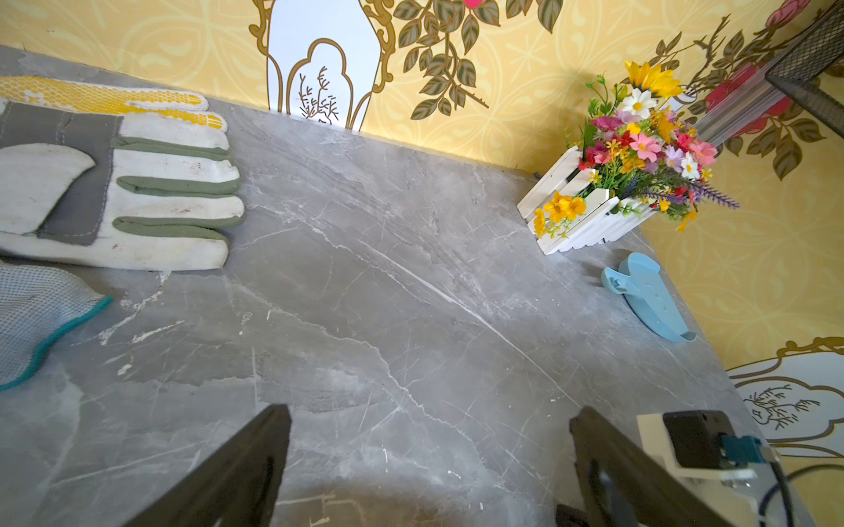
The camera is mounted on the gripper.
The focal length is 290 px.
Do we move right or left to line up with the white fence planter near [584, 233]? right
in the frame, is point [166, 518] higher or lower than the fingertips lower
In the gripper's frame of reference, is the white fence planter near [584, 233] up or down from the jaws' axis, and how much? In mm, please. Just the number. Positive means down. 77
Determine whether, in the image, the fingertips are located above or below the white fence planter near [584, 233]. below
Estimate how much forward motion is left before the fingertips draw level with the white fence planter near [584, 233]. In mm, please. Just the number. 327
